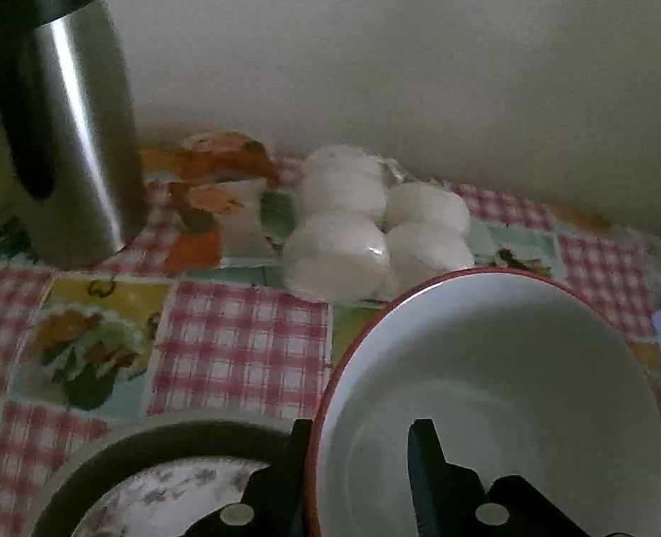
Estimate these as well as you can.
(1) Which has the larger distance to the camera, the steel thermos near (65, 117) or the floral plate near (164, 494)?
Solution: the steel thermos
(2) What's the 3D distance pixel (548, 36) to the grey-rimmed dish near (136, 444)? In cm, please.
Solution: 49.3 cm
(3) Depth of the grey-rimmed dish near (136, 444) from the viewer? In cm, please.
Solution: 20.3 cm
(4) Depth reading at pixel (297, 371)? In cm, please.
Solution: 30.6 cm
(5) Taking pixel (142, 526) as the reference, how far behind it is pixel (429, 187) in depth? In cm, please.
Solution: 15.6 cm
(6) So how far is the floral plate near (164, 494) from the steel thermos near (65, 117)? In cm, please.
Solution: 24.7 cm
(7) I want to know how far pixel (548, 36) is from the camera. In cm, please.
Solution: 36.5 cm
